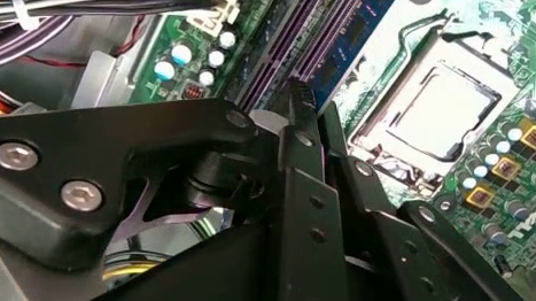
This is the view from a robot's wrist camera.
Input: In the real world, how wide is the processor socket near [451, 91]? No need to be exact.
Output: Roughly 56mm.
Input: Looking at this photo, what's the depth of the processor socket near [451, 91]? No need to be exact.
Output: Roughly 189mm.
